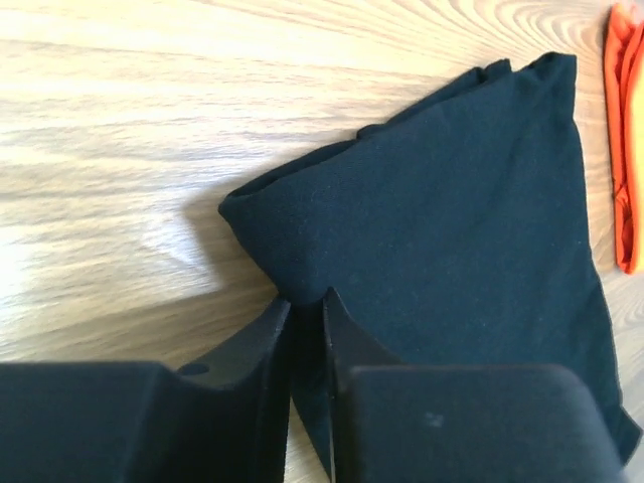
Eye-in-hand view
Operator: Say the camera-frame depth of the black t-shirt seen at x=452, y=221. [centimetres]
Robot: 21.3
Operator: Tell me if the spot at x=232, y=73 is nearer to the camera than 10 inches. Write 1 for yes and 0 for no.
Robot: 1
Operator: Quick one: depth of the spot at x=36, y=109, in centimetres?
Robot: 11.8
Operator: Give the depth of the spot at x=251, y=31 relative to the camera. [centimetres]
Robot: 15.4
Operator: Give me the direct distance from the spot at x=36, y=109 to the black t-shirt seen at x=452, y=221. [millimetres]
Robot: 185
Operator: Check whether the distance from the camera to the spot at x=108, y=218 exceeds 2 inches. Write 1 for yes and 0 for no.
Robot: 1
